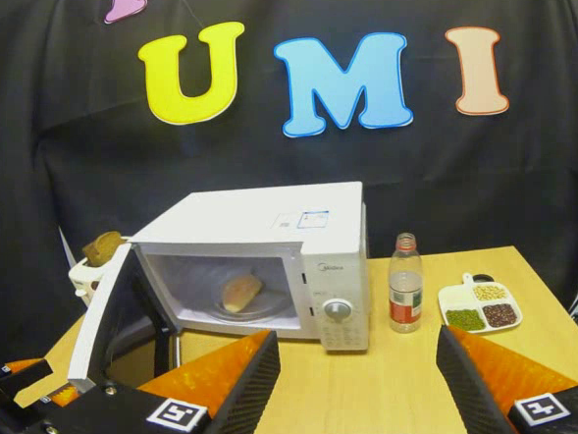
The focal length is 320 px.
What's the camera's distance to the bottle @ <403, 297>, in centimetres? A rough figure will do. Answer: 51 cm
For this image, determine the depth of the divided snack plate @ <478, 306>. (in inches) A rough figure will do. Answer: 21 in
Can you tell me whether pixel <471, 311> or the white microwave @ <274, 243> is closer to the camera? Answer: the white microwave @ <274, 243>
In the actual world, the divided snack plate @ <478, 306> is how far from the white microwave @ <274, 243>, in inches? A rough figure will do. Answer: 18 in
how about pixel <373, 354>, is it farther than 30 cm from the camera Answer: yes
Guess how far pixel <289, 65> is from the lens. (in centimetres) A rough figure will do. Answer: 76 cm
